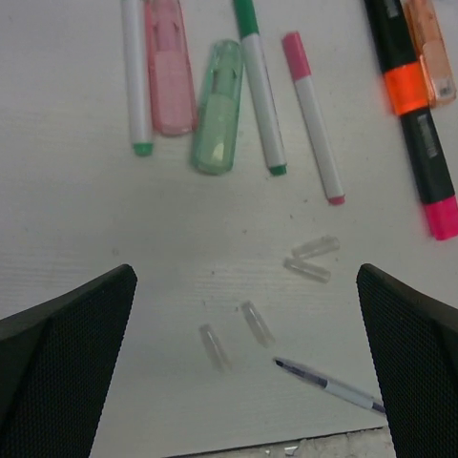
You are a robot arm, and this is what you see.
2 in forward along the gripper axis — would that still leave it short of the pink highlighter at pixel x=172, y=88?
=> Yes.
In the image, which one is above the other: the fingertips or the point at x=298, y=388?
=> The fingertips.
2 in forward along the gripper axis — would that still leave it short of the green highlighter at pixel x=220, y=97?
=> Yes.
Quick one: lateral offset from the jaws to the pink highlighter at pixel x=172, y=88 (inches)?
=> 1.8 in left.
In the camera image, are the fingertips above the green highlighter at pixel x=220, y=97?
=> No.
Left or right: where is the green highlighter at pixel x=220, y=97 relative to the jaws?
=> Left.
